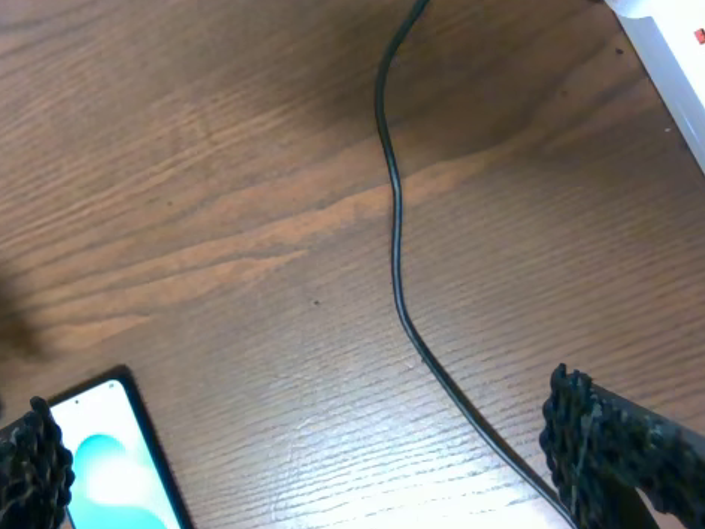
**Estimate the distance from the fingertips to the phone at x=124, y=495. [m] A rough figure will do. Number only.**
0.25

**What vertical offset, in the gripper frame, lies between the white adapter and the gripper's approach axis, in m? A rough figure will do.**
up 0.07

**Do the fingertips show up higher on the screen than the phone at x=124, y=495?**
yes

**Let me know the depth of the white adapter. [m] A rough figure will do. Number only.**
0.22

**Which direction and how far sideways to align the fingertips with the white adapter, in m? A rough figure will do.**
right 0.19

